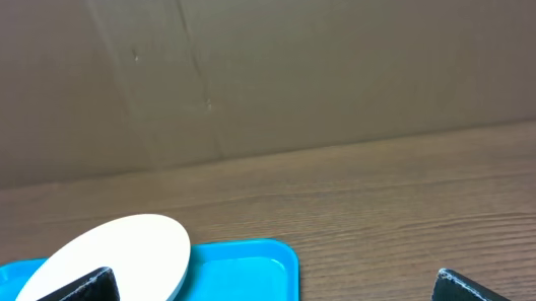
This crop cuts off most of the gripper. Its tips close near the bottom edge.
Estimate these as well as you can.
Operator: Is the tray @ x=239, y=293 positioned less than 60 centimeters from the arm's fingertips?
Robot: yes
